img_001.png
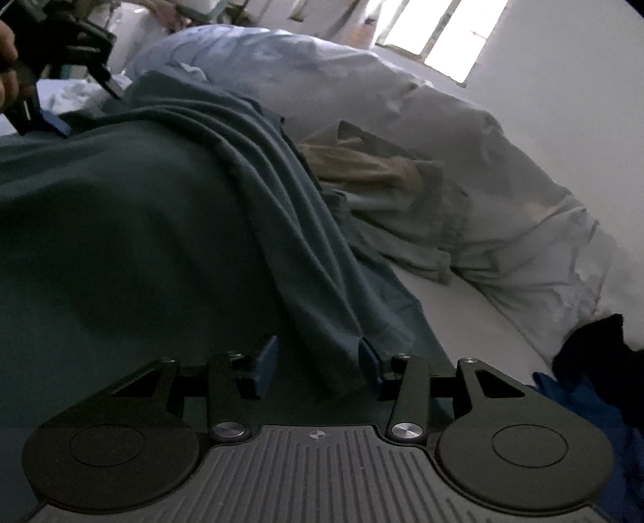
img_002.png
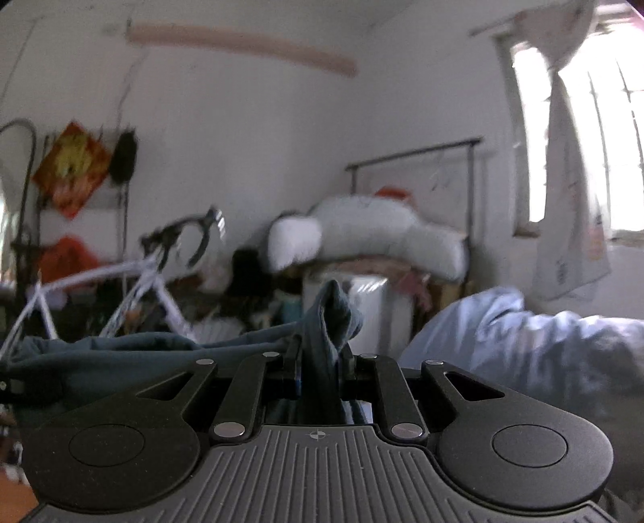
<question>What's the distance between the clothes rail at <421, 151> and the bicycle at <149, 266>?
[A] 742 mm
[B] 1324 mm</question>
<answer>B</answer>
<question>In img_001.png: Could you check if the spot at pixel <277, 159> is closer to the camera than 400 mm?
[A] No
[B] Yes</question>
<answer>B</answer>
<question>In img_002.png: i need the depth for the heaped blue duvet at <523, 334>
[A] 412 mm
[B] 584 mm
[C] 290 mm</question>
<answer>B</answer>
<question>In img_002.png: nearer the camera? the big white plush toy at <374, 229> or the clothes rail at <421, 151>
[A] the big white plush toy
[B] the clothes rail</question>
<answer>A</answer>
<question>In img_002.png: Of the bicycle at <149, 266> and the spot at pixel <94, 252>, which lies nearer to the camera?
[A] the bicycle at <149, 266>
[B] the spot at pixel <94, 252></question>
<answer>A</answer>
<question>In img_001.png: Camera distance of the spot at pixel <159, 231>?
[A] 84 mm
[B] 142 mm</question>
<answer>B</answer>
